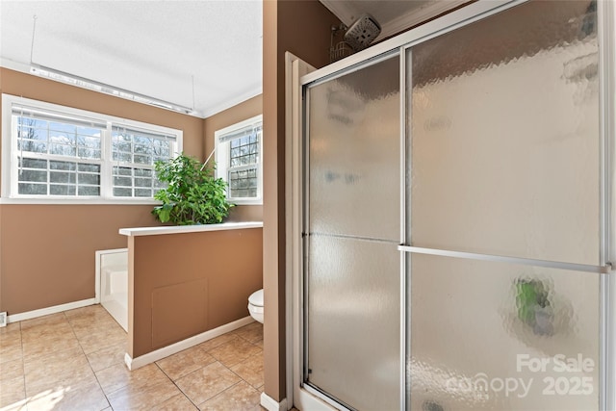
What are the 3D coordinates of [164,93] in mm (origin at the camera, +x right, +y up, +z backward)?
(-1831, 1421, -3305)

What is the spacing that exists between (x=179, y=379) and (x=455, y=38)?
249 centimetres

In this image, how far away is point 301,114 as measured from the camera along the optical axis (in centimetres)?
155

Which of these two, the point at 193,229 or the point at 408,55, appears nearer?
the point at 408,55

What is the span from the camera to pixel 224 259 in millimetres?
2449

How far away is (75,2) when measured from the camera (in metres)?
1.86

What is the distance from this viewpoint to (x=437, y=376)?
1101 mm

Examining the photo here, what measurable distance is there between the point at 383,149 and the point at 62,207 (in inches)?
139

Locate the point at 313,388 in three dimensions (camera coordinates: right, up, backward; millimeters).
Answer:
(31, -1065, -1512)

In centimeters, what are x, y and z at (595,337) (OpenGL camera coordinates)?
(88, -41, -80)

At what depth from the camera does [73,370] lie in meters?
1.88

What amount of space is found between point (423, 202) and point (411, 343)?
24.6 inches

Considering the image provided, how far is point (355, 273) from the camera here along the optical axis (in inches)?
53.5

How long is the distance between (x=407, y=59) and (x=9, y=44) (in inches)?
136

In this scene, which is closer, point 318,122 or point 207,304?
point 318,122

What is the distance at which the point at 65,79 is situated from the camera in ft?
6.70

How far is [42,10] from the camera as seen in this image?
1920mm

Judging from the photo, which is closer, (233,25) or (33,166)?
(233,25)

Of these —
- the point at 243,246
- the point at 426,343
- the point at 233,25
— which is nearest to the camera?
the point at 426,343

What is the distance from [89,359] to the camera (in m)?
2.01

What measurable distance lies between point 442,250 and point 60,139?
3.99 metres

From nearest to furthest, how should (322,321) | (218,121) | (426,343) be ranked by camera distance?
1. (426,343)
2. (322,321)
3. (218,121)

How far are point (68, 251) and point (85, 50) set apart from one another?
6.99 ft
